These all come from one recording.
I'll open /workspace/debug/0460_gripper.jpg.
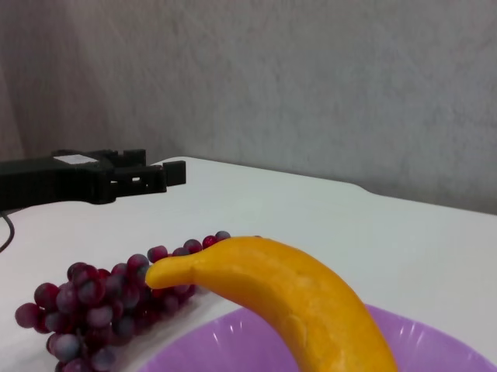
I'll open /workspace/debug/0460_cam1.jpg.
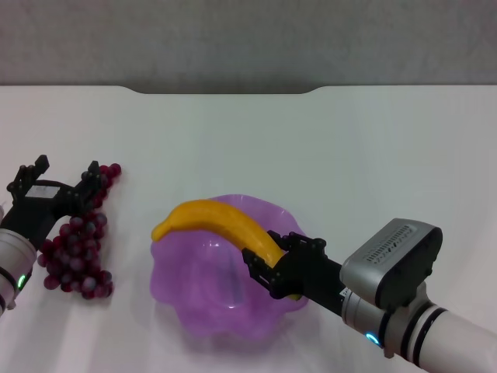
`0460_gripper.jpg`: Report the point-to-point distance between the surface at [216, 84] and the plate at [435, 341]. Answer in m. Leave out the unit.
0.617
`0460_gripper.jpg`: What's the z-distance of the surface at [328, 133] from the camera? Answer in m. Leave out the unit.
0.706
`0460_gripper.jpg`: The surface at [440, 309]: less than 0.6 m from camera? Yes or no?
yes
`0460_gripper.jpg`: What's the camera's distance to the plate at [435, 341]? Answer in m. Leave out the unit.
0.295
